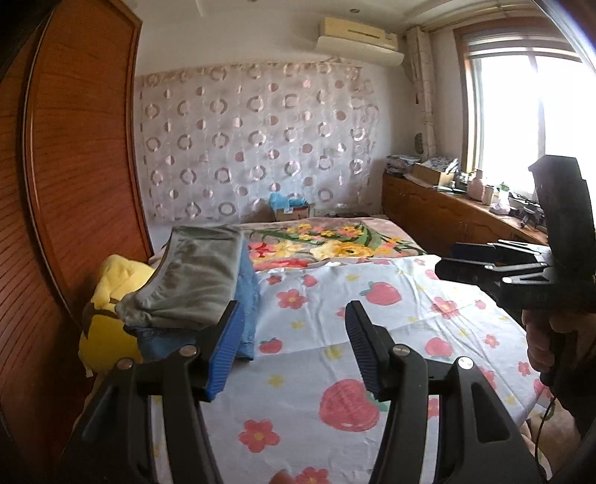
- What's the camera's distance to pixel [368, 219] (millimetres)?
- Maybe 1600 millimetres.
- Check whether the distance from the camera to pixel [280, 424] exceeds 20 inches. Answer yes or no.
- No.
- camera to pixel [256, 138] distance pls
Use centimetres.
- That's 180.7 centimetres.
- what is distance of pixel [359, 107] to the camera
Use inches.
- Somewhere near 71.5 inches.
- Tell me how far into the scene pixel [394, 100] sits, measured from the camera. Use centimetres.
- Maybe 184.1 centimetres.
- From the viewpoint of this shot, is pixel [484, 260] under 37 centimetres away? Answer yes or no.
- Yes.
